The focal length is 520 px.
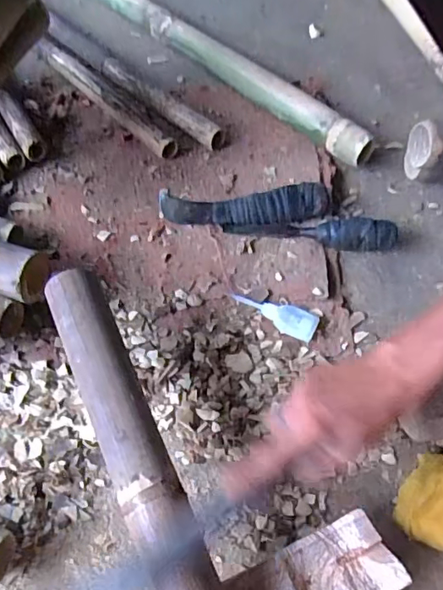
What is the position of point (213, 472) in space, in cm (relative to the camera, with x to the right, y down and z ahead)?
(-0.8, 17.4, 49.5)

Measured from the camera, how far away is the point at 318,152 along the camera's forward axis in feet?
2.382

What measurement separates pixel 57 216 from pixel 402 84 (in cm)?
52.7

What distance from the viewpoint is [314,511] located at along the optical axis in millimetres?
473

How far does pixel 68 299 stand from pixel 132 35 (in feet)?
2.039

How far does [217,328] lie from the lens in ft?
1.892

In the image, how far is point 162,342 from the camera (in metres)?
0.564

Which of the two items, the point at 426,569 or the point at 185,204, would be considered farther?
the point at 185,204

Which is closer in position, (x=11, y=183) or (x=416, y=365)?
(x=416, y=365)

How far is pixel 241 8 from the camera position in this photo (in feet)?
3.064

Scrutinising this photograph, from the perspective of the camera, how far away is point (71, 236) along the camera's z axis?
643 millimetres

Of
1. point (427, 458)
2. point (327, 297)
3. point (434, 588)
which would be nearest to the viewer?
point (434, 588)

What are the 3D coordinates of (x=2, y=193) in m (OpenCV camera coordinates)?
(-0.283, -0.128, 0.687)

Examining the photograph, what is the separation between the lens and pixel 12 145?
0.694 meters

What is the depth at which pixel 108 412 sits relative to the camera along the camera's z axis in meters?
0.415

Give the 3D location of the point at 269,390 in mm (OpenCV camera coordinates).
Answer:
(49, 101, 540)

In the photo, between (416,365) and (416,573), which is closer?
(416,365)

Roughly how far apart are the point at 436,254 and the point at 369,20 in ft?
1.553

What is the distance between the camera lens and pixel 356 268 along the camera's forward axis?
63.8 cm

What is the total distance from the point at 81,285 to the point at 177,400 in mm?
152

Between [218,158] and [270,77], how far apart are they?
0.145 m

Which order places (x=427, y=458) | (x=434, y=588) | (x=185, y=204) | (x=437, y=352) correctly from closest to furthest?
(x=437, y=352) < (x=434, y=588) < (x=427, y=458) < (x=185, y=204)
